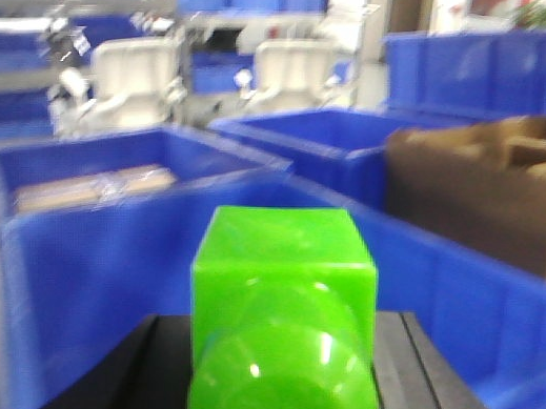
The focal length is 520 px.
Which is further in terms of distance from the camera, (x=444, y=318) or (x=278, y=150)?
(x=278, y=150)

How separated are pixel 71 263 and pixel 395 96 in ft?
2.941

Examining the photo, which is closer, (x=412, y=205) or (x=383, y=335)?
(x=383, y=335)

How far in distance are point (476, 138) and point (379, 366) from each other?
812 millimetres

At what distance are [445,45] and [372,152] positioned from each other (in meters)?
0.473

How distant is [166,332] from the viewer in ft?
0.350

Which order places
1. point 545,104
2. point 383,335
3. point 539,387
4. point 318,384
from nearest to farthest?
point 318,384 → point 383,335 → point 539,387 → point 545,104

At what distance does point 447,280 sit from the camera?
0.496 m

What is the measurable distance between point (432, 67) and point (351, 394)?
45.72 inches

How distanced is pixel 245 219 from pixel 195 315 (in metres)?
0.030

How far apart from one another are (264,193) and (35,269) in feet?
0.876

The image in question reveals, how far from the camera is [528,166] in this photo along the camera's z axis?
0.782 meters

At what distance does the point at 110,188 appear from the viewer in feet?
2.845

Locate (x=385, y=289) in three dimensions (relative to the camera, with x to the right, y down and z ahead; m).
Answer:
(0.114, 0.086, 0.528)

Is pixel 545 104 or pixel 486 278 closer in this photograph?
pixel 486 278

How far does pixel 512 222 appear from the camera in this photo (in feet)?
1.996

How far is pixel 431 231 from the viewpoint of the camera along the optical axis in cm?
72.4

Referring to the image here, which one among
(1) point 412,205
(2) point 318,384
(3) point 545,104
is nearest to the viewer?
(2) point 318,384

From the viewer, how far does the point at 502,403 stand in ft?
0.990

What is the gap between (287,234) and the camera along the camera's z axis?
102 mm

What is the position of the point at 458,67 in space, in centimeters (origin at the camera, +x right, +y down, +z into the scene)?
(38.6, -28.6, 108.8)

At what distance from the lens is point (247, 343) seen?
0.078 m

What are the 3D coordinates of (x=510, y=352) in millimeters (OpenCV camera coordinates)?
(195, 122, 431)
